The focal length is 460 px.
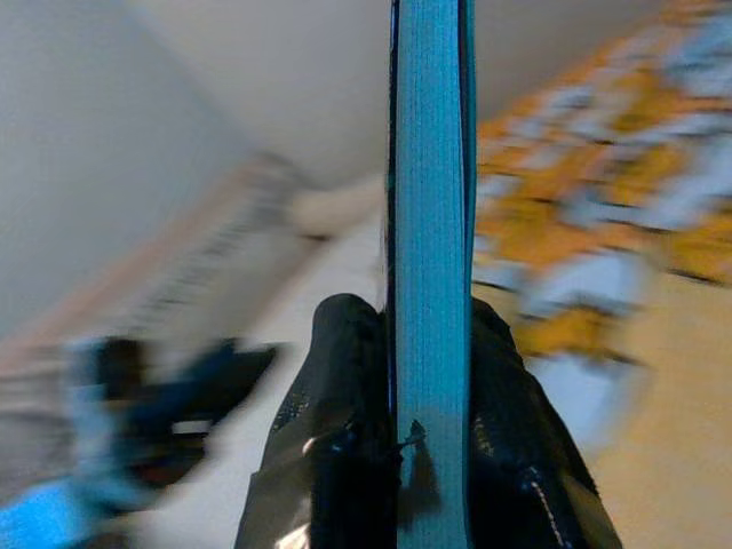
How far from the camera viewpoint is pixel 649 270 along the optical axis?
1.308ft

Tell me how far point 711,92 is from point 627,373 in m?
0.456

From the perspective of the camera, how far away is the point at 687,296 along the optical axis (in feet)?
1.140

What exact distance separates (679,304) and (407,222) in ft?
1.187

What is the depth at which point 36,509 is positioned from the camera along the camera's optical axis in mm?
306

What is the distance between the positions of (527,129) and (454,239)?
1044 mm

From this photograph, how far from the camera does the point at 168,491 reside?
0.295 metres

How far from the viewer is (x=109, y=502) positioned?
0.294m

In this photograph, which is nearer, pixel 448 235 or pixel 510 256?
pixel 448 235

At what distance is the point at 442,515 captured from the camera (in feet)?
0.204

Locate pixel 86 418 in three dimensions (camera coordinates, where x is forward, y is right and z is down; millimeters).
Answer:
(297, -179, 92)

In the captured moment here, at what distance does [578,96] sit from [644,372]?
31.04 inches

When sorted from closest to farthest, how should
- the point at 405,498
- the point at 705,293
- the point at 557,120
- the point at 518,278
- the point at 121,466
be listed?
1. the point at 405,498
2. the point at 121,466
3. the point at 705,293
4. the point at 518,278
5. the point at 557,120

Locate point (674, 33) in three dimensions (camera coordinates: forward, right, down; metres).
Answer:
(0.857, 0.569, -0.447)

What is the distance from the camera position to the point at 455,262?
68 mm

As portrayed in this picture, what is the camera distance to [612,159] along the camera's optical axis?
617mm

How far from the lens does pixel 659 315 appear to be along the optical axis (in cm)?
35.4

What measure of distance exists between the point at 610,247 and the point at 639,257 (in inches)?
1.88

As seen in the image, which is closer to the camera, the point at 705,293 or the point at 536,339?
the point at 705,293

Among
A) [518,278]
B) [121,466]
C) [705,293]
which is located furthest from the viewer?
[518,278]

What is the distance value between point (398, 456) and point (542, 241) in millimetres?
553

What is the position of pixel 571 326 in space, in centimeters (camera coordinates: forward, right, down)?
(41.5, 18.3, 4.7)

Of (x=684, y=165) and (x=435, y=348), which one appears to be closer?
(x=435, y=348)
